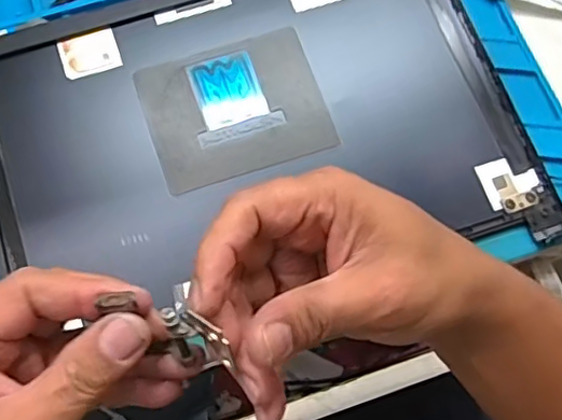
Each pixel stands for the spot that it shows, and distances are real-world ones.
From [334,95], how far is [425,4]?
10.1cm

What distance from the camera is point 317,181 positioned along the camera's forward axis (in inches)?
10.81

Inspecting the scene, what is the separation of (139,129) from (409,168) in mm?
186

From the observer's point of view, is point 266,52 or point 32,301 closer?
point 32,301

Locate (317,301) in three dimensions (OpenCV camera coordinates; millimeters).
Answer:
(14, 36, 252)

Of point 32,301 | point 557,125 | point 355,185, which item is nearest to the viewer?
point 32,301

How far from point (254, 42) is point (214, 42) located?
0.094 feet

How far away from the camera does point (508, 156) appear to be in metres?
0.440

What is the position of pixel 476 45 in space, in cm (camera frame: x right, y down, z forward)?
(13.8, -11.7, 45.9)

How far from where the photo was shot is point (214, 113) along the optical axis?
0.429m

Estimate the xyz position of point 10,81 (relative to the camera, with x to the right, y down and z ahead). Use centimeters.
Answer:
(-18.8, -9.0, 42.2)

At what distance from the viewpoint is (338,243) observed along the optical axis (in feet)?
0.896

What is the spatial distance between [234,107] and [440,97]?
0.144 metres

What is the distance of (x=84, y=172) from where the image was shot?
1.360 ft

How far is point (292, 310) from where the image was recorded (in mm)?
247

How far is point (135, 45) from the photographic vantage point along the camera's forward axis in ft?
1.442

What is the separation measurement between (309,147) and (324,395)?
0.165 metres

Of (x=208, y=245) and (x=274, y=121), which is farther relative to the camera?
(x=274, y=121)

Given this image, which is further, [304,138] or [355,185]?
[304,138]

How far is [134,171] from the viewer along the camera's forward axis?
41.7 centimetres

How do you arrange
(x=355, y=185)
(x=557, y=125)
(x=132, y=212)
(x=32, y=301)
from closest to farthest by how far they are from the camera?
(x=32, y=301)
(x=355, y=185)
(x=132, y=212)
(x=557, y=125)

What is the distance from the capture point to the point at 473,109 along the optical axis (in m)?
0.448

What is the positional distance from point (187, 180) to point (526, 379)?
23.1 centimetres
